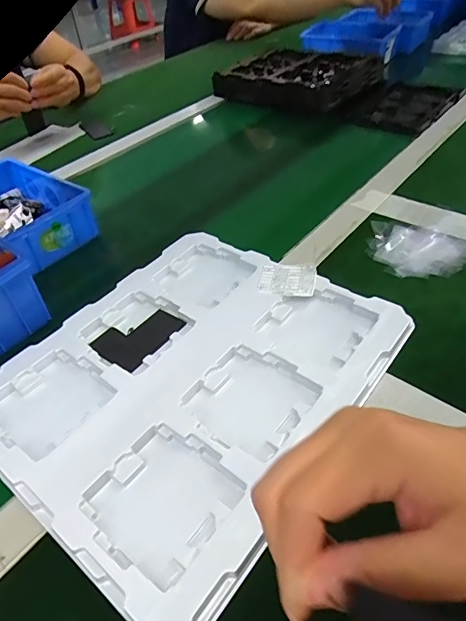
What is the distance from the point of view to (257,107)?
0.878 m

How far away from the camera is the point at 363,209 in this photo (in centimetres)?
56.2

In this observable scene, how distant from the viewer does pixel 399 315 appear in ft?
1.320

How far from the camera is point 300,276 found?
454 mm

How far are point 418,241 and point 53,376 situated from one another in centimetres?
41.7

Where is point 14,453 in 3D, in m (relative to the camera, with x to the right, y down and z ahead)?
(-0.167, 0.110, 0.334)

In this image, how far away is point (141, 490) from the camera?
31.4cm

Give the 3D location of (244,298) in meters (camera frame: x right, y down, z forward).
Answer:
(0.012, -0.013, 0.442)

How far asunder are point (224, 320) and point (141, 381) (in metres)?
0.099

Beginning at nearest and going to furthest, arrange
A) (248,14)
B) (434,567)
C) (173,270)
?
(434,567) < (173,270) < (248,14)

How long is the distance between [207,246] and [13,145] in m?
0.534

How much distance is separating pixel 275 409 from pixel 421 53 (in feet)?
3.697

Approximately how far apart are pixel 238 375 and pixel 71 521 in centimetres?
16.6

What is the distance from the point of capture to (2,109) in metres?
0.732

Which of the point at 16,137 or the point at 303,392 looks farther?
the point at 16,137

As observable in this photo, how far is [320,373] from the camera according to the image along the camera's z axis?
36.2cm

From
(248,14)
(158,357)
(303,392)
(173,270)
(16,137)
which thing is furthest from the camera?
(248,14)

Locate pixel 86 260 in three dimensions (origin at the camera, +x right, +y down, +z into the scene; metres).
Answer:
(-0.202, -0.069, 0.601)

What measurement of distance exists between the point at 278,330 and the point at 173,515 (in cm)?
18.3

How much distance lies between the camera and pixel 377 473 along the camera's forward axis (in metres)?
0.151

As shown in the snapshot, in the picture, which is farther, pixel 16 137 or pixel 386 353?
pixel 16 137

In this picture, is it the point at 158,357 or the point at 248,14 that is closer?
the point at 158,357

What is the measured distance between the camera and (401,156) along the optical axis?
2.070 feet
